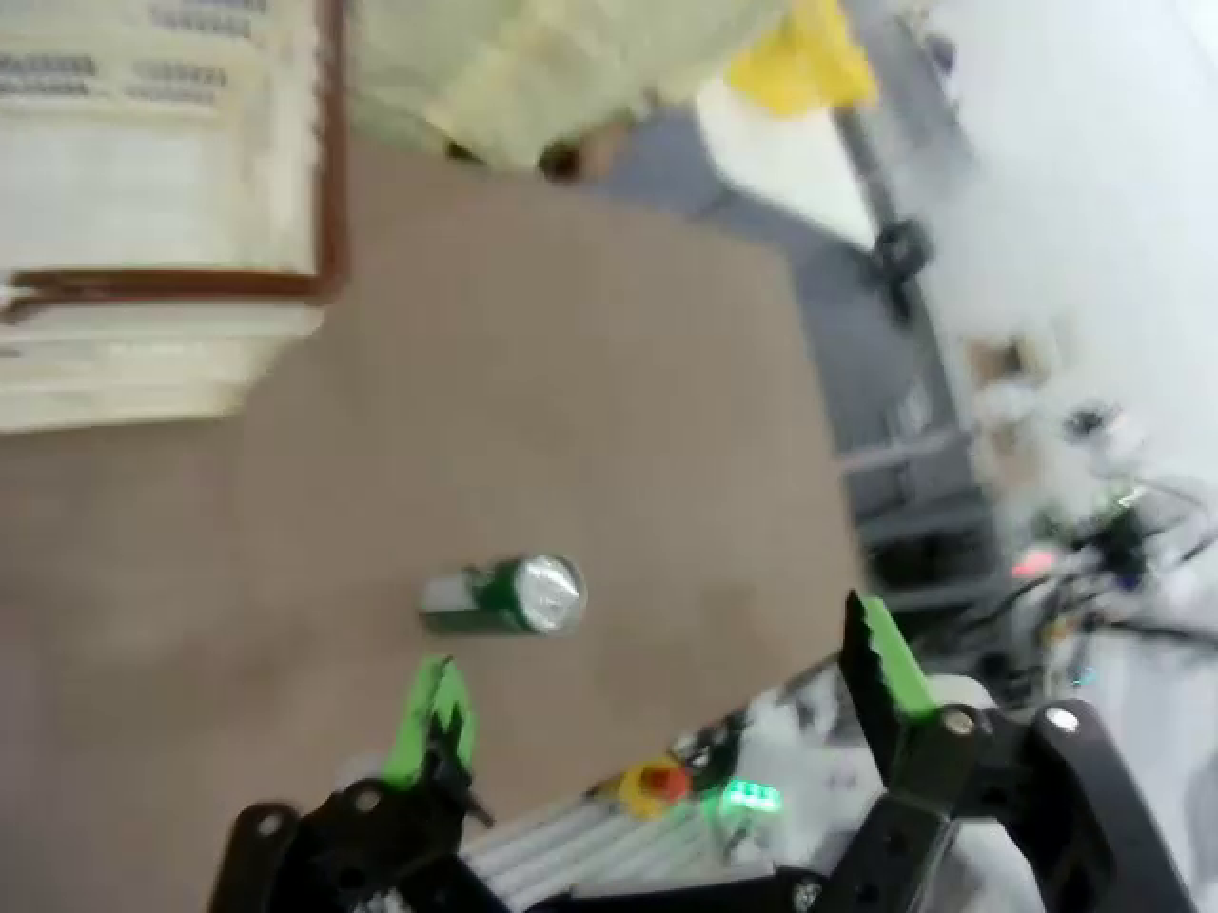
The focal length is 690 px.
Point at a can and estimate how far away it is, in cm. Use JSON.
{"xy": [501, 594], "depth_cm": 40.8}
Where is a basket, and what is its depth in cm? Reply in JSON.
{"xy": [117, 362], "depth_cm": 27.2}
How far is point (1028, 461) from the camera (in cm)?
265.4
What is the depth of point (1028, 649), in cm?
222.4
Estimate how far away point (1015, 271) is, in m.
3.82
